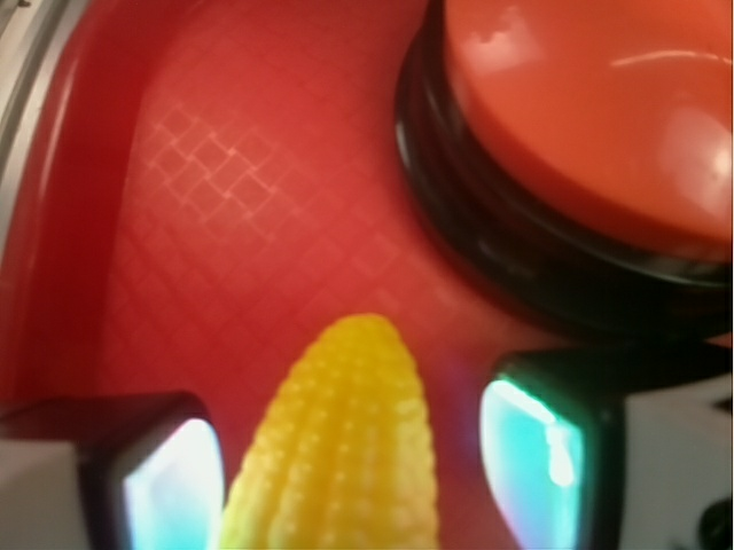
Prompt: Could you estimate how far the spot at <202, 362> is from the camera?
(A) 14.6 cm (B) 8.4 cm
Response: (B) 8.4 cm

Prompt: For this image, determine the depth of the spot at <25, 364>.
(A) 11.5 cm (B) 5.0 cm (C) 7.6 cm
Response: (C) 7.6 cm

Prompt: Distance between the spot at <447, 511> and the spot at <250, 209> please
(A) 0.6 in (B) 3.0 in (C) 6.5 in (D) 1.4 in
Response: (B) 3.0 in

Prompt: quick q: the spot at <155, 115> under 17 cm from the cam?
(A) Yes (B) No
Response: (A) Yes

